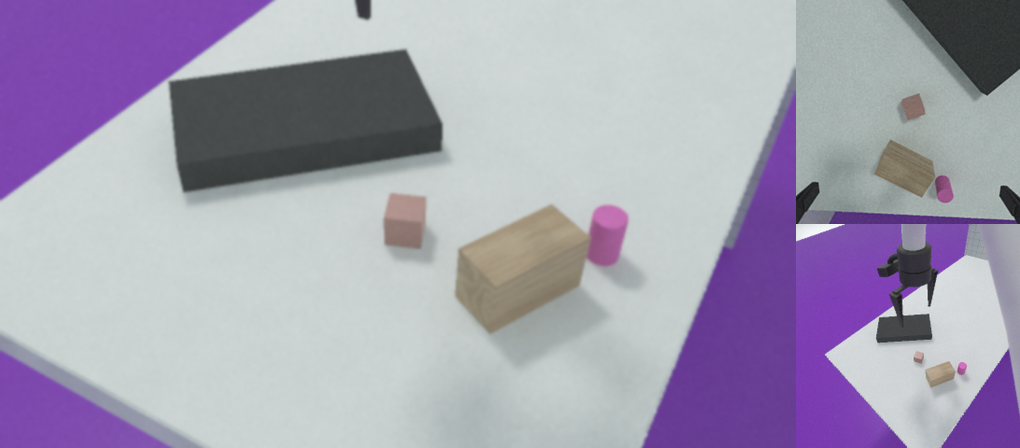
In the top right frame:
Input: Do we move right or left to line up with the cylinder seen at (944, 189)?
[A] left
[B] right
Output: B
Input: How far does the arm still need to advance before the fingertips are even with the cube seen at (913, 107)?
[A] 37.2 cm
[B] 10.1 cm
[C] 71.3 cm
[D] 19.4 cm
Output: D
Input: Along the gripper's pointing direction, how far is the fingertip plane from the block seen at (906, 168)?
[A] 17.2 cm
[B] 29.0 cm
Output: A
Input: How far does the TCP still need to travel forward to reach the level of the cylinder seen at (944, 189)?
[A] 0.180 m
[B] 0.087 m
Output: A
